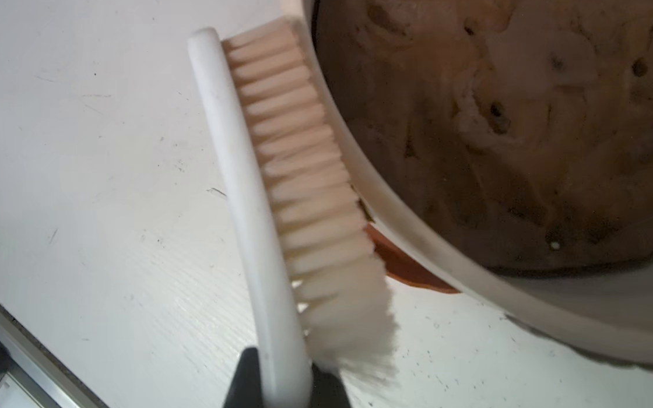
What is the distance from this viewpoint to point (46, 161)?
0.281m

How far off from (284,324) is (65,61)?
308 mm

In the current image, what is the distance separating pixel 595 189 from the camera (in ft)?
0.582

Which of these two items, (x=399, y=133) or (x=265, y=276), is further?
(x=399, y=133)

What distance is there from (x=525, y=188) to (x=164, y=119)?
0.776ft

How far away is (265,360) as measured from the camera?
0.268 ft

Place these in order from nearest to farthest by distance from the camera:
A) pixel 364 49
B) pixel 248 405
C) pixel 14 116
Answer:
pixel 248 405, pixel 364 49, pixel 14 116

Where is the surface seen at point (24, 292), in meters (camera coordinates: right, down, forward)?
(-0.226, 0.061, 0.281)

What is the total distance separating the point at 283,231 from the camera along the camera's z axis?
9.3cm

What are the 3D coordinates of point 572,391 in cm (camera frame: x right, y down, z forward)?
(15.2, 10.7, 28.3)

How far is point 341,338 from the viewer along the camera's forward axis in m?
0.092

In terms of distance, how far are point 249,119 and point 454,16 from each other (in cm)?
11.7

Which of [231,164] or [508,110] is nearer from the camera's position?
[231,164]

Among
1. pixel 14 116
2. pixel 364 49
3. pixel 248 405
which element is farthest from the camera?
pixel 14 116

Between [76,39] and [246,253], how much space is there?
0.298 meters

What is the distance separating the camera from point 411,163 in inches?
6.58

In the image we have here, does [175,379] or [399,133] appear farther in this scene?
[175,379]

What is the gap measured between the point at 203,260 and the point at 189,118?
0.322ft

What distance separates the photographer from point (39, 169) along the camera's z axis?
281 mm

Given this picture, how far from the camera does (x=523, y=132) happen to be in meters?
0.172

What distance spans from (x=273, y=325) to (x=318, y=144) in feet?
0.132

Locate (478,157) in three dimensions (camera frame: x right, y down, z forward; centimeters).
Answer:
(6.3, -1.9, 17.1)

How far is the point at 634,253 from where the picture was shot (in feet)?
0.578
